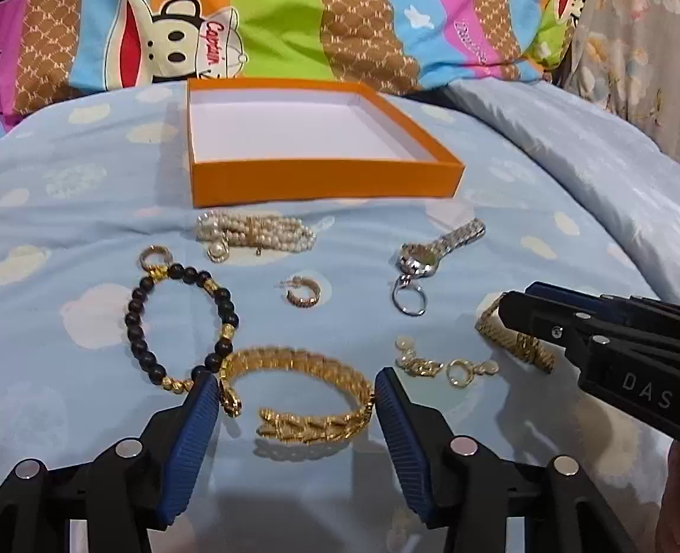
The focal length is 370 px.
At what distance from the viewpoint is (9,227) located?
6.78 inches

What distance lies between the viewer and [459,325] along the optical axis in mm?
194

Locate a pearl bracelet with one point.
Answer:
(256,236)

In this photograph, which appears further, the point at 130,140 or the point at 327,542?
the point at 130,140

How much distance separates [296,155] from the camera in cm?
29.3

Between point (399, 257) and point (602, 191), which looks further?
point (602, 191)

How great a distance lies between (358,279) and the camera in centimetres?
20.3

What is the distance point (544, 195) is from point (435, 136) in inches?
5.65

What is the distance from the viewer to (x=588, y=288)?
0.250 meters

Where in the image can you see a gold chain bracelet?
(300, 392)

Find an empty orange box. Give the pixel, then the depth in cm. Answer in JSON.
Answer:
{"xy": [324, 179], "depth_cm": 23.9}

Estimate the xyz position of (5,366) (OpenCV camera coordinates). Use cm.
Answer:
(-15.6, 4.3, 11.5)

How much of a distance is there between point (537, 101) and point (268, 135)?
0.558m

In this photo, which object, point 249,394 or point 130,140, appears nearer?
point 249,394

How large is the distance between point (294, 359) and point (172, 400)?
5.6 centimetres

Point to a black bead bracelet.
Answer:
(181,324)

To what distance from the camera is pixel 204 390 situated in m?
0.099

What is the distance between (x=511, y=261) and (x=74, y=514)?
276mm

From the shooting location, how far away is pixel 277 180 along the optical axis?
0.226 metres

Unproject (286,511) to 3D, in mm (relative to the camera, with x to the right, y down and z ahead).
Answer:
(-17, 85, 113)

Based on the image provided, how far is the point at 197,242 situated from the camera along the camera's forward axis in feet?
0.654
